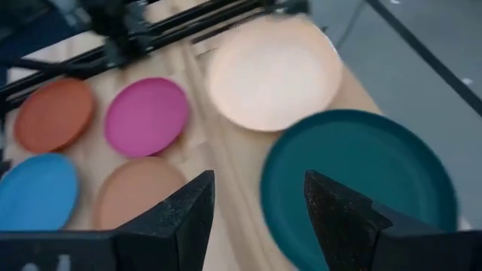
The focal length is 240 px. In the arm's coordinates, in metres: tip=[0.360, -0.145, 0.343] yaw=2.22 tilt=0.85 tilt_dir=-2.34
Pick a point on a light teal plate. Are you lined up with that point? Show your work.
Light teal plate: pixel (349, 144)
Going straight down, the gripper lands at: (277, 227)
Offset right in the picture ≈ 0.094 m
Offset up in the picture ≈ 0.097 m
Picture right, in the arm's axes = (cos(yaw), sin(yaw)) = (cos(2.22), sin(2.22)) = (-0.605, 0.797)
Picture up, in the arm's axes = (-sin(yaw), cos(yaw)) = (-0.797, -0.605)
Move = offset right · picture right + offset up · picture up = 0.094 · (-0.605, 0.797) + 0.097 · (-0.797, -0.605) = (-0.134, 0.016) m
New position = tip + move = (0.360, -0.145) + (-0.134, 0.016) = (0.226, -0.129) m
Length of the move = √((-0.134)² + 0.016²) = 0.135 m
Lined up (within 0.02 m)? 0.135 ≥ 0.02, so no
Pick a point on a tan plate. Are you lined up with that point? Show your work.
Tan plate: pixel (275, 70)
Going straight down, the gripper lands at: (277, 227)
Offset right in the picture ≈ 0.012 m
Offset up in the picture ≈ 0.236 m
Picture right, in the arm's axes = (cos(yaw), sin(yaw)) = (cos(2.22), sin(2.22)) = (-0.605, 0.797)
Picture up, in the arm's axes = (-sin(yaw), cos(yaw)) = (-0.797, -0.605)
Move = offset right · picture right + offset up · picture up = 0.012 · (-0.605, 0.797) + 0.236 · (-0.797, -0.605) = (-0.195, -0.133) m
New position = tip + move = (0.360, -0.145) + (-0.195, -0.133) = (0.165, -0.278) m
Length of the move = √((-0.195)² + (-0.133)²) = 0.236 m
Lined up (within 0.02 m)? 0.236 ≥ 0.02, so no
